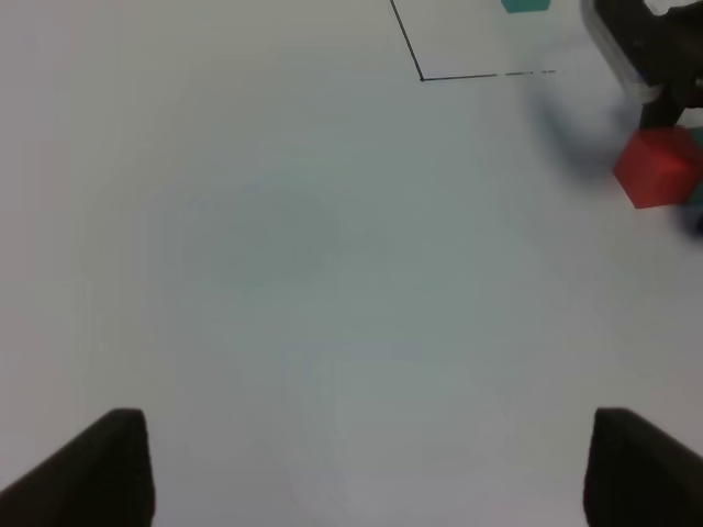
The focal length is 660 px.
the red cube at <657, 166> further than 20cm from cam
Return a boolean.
true
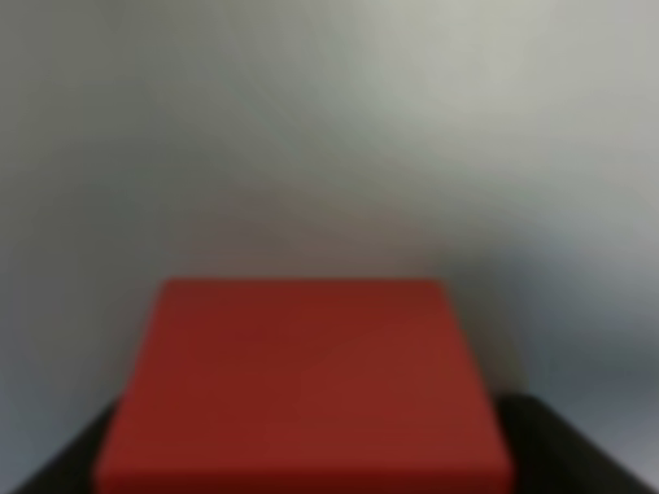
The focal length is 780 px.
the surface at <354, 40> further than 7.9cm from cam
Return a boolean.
true
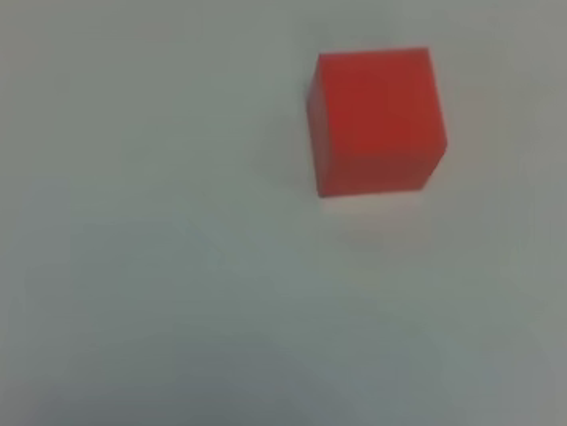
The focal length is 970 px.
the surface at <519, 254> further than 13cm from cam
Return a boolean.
true
